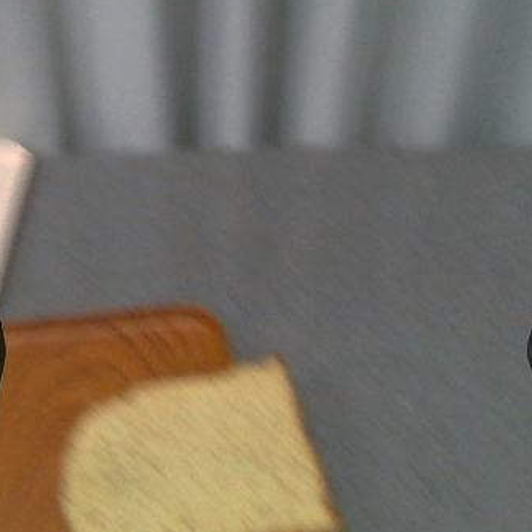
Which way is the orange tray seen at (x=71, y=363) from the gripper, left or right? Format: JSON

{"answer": "left"}

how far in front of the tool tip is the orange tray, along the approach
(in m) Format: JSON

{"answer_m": 0.228}

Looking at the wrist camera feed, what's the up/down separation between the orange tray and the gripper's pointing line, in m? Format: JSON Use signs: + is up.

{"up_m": -0.247}

